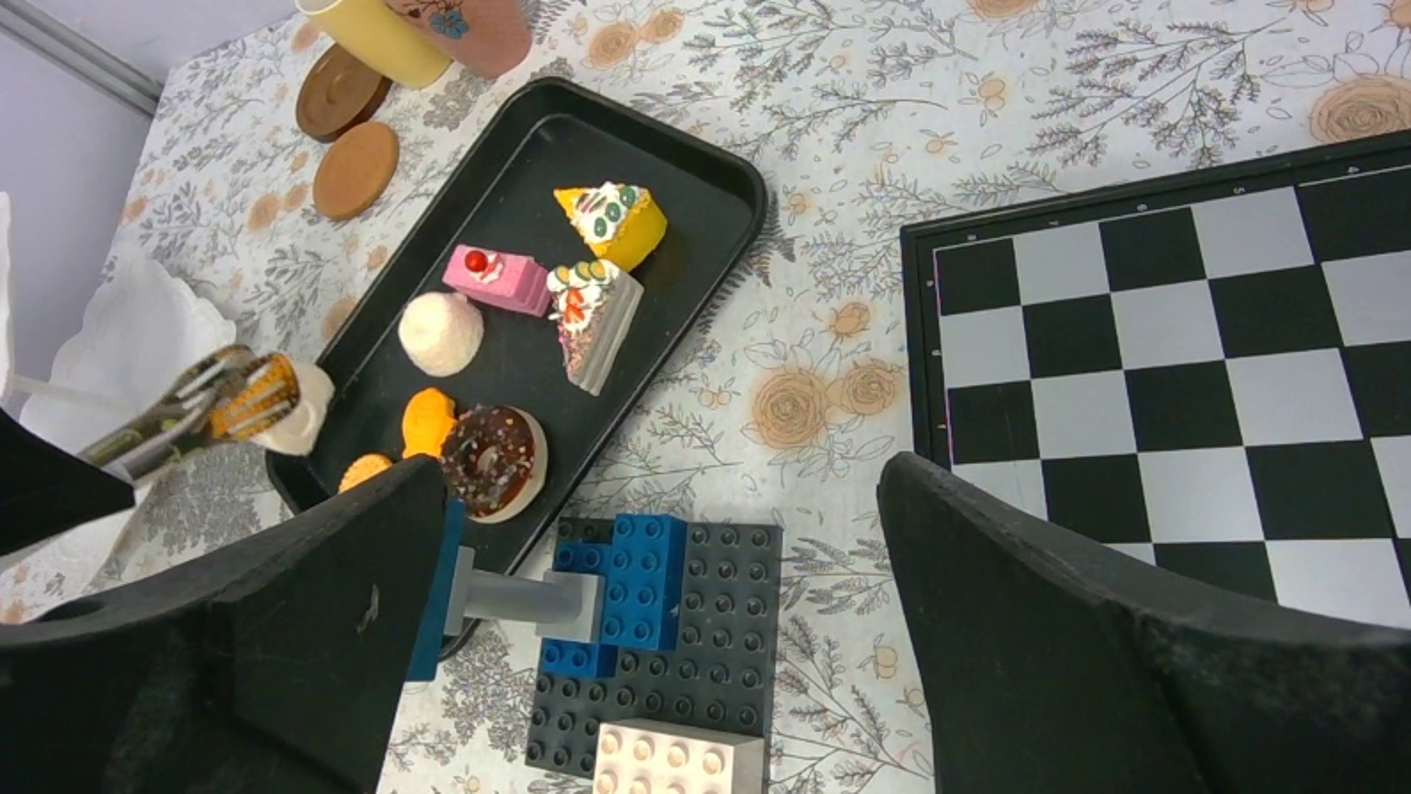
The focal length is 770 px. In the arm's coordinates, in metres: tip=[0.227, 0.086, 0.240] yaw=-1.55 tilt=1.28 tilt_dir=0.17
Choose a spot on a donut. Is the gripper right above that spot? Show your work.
Donut: at (494, 457)
Where the gripper would land: (899, 586)
Offset right in the picture ≈ -0.210 m
Offset up in the picture ≈ 0.077 m
Picture right, in the arm's axes = (cos(yaw), sin(yaw)) = (cos(-1.55), sin(-1.55)) = (0.021, -1.000)
Picture up, in the arm's axes = (-sin(yaw), cos(yaw)) = (1.000, 0.021)
Move = offset right × picture right + offset up × picture up = -0.210 × (0.021, -1.000) + 0.077 × (1.000, 0.021) = (0.073, 0.212) m
New position = tip + move = (0.227, 0.086) + (0.073, 0.212) = (0.300, 0.298) m
Length of the move = √(0.073² + 0.212²) = 0.224 m
Lined up (within 0.02 m)? 0.224 ≥ 0.02, so no
